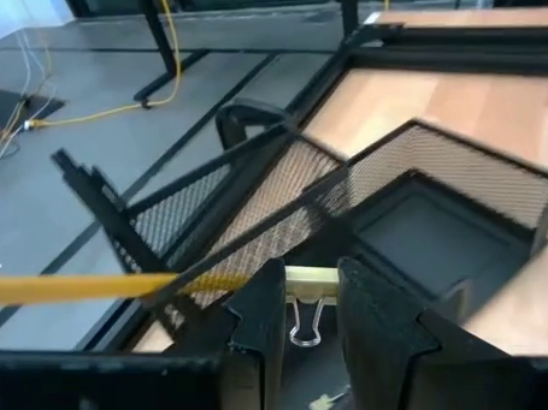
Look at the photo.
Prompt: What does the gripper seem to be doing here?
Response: It seems to be moving a small clip into or out of a black mesh container.

Prompt: Check whether the distance from the camera to the spot at pixel (69, 287) is below 26 cm. Reply YES or NO.
Response: YES

Prompt: What's the range from the camera to the point at (271, 332) in centimeters? Leave out the unit.
Response: 6.5

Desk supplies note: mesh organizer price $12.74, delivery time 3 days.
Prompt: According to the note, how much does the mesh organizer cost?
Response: $12.74

Prompt: Of the point at (75, 114) and the point at (133, 164), is the latter farther from the camera? Reply YES or NO.
Response: NO

Prompt: The point at (29, 141): less than 520 cm from camera? Reply YES or NO.
Response: YES

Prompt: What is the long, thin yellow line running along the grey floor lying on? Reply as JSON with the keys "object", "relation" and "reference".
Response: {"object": "yellow cable", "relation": "on", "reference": "grey floor"}

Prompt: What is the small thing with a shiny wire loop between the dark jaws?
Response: It looks like a yellowish binder clip.

